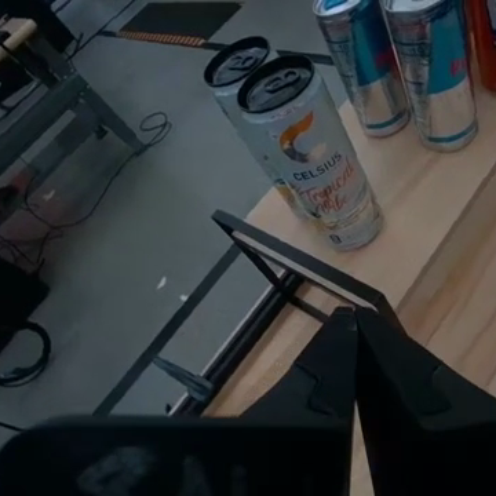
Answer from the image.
### How long is the silver can at [287, 102], as best you can tell? Report lengths in cm. Tell me briefly.
Judging from the image, the silver can at [287, 102] is about 15.7 cm long.

### Across, is the silver can at [287, 102] bigger than 10 cm? True or false?
false

### Say the depth of the blue-tabbed can at [448, 135]. Report lengths in cm. Tell me briefly.
Along the camera's viewing axis, the blue-tabbed can at [448, 135] is 38.4 cm out.

